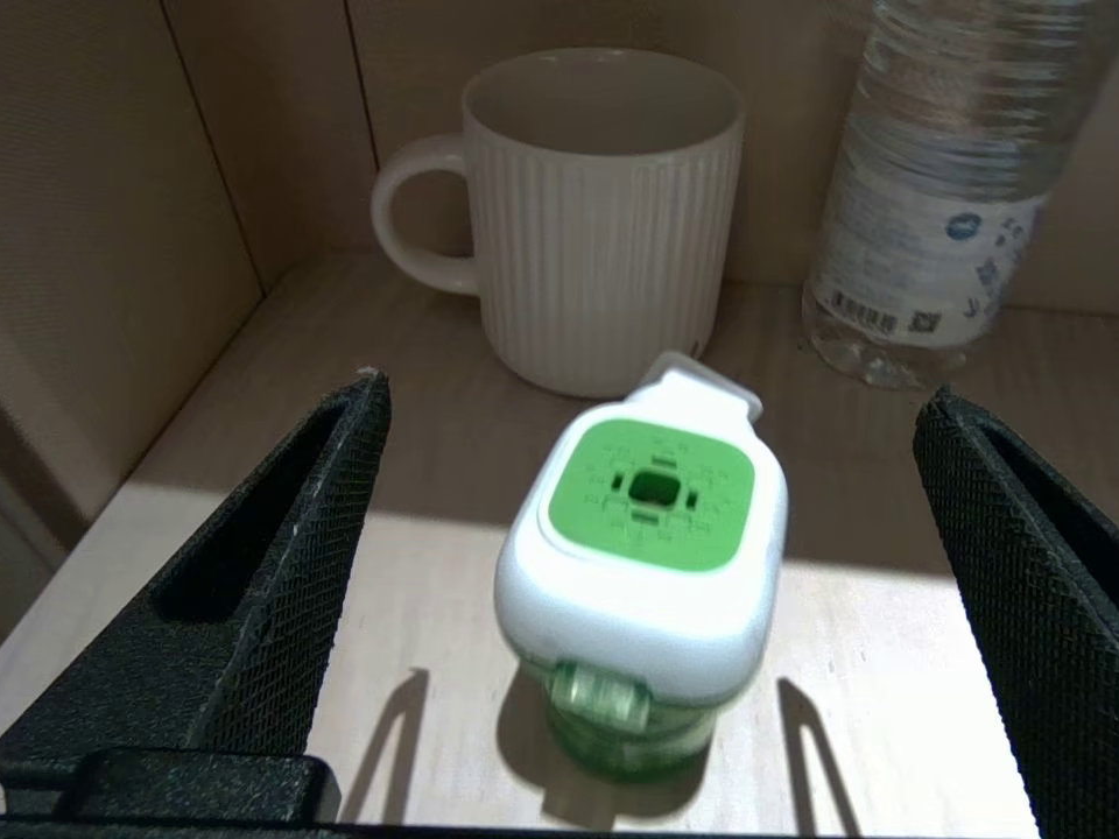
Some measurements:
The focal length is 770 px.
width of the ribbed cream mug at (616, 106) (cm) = 12.0
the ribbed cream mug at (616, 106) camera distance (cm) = 27.2
